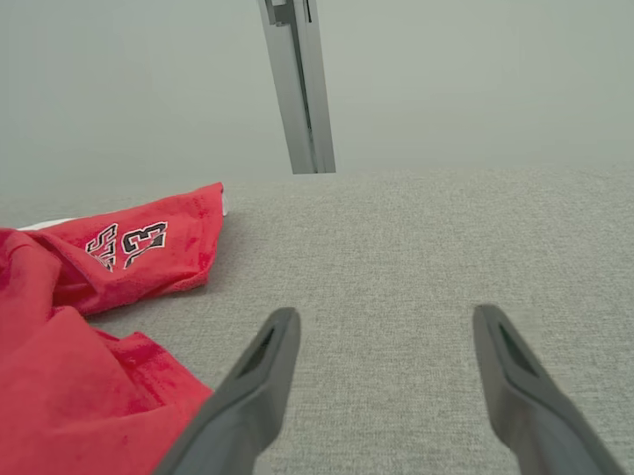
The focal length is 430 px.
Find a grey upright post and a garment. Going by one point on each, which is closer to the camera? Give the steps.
Grey upright post: pixel (295, 68), depth ≈ 64.4 cm
Garment: pixel (10, 409), depth ≈ 14.4 cm
Comparison: 14.4 < 64.4
Closer to the camera: garment
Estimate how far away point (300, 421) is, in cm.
18.9
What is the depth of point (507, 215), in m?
0.32
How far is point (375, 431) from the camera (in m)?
0.18
